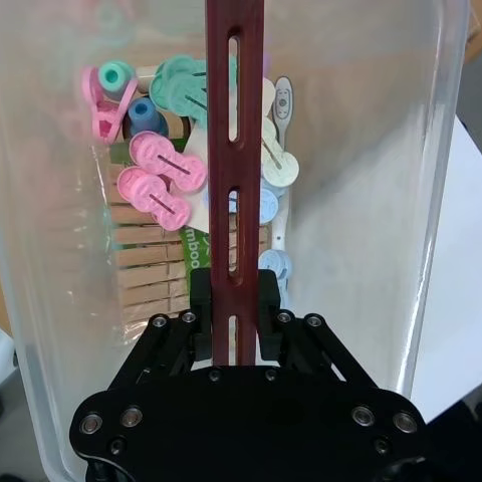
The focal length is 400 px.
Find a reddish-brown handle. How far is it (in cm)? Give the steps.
Location: (233, 160)
Opposite edges: (210, 182), (259, 182)
Span in the image = 259 − 210 = 49 px
True span ≈ 1.9 cm
Distance = focal length × true span ÷ span in the image = 400 × 1.9 ÷ 49 = 15.5 cm
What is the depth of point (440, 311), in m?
0.448
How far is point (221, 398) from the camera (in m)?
0.114
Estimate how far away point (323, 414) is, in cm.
10.7
